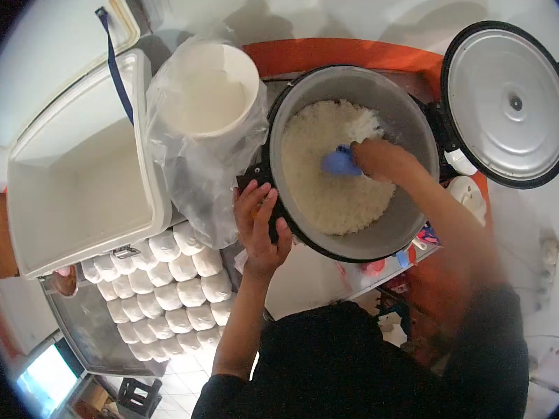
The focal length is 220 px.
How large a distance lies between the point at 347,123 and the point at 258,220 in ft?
1.148

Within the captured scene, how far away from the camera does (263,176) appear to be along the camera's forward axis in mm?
318

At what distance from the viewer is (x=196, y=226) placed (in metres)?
0.318

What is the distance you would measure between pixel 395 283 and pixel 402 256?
1015mm

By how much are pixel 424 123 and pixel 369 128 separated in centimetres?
15.6

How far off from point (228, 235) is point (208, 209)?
5.6cm

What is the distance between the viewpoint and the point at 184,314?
53.5 centimetres

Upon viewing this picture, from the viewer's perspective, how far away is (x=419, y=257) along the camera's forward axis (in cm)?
72.5

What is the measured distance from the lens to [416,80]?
0.728m

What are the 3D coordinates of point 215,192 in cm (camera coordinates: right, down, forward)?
(-9.7, -2.6, 31.4)

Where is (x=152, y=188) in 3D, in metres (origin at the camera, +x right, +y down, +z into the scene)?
(-0.165, -0.026, 0.244)

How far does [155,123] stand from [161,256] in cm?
38.5

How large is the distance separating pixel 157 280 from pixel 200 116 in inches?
18.91

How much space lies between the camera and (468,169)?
0.536 m

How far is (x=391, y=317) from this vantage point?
3.331 ft

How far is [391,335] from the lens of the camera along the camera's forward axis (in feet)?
3.157

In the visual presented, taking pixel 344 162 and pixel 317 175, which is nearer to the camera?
pixel 344 162

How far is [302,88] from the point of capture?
0.318 metres

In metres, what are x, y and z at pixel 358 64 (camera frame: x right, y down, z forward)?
(0.318, -0.610, 0.706)
